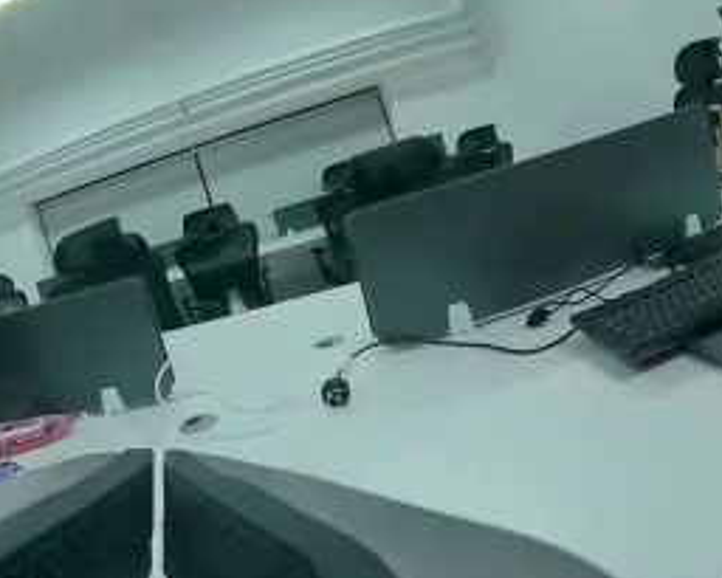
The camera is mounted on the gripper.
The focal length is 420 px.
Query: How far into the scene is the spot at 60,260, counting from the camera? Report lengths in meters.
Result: 1.32
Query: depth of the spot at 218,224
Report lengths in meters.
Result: 2.37
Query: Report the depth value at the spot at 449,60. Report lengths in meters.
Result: 3.75
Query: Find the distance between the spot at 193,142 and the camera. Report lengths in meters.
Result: 3.47
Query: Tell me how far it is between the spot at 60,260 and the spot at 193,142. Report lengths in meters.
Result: 2.50
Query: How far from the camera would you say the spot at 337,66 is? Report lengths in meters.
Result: 3.30
